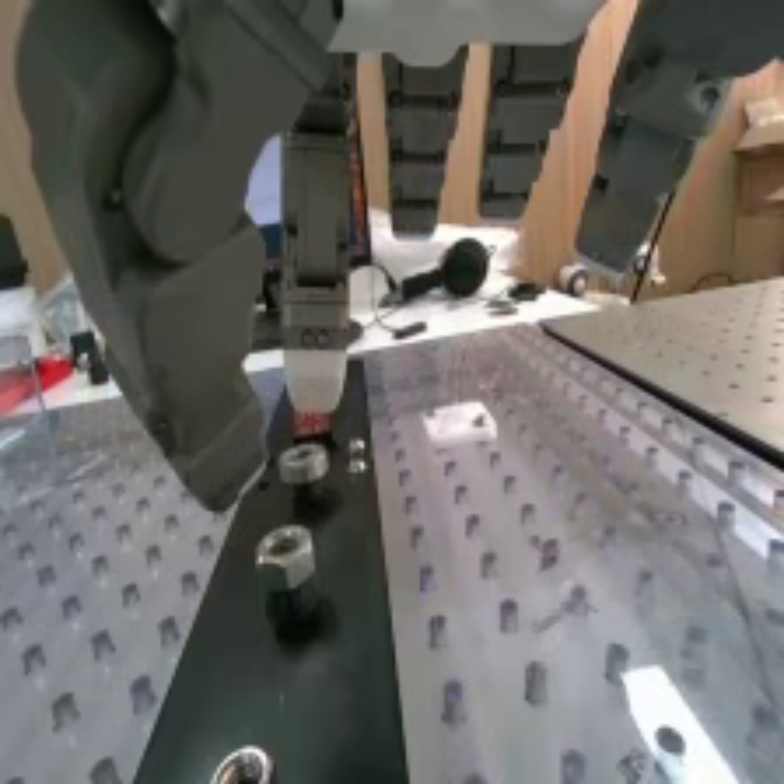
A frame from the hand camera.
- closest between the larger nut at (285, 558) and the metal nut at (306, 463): larger nut
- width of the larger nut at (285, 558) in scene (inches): 0.7
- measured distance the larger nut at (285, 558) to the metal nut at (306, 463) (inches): 2.7
